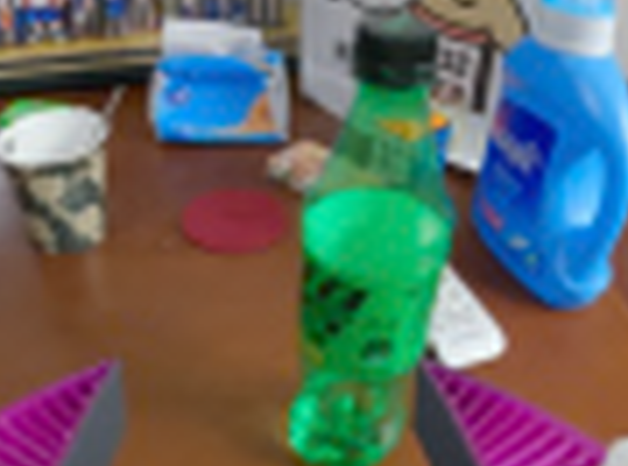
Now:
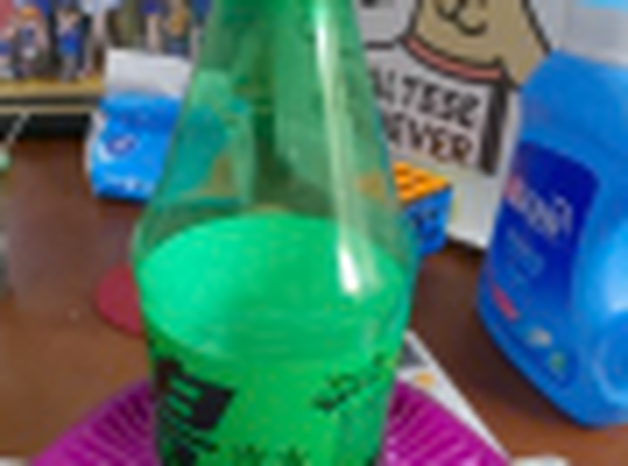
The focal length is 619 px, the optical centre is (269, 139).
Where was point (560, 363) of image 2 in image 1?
[533, 261]
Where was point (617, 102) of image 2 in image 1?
[572, 79]
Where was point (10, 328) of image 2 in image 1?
[113, 257]
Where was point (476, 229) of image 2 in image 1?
[469, 155]
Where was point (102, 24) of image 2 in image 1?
out of view
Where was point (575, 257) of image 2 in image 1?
[541, 185]
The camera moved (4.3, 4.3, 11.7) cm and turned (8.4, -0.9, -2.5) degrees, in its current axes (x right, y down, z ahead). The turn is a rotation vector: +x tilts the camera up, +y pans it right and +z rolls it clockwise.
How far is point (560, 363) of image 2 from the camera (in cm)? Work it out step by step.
Same point in image 1: (533, 261)
Lens distortion: too large to triangulate
Depth by eye: about 29.0 cm
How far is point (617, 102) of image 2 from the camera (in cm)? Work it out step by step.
Same point in image 1: (572, 79)
Lens distortion: too large to triangulate
Depth by eye: about 26.0 cm
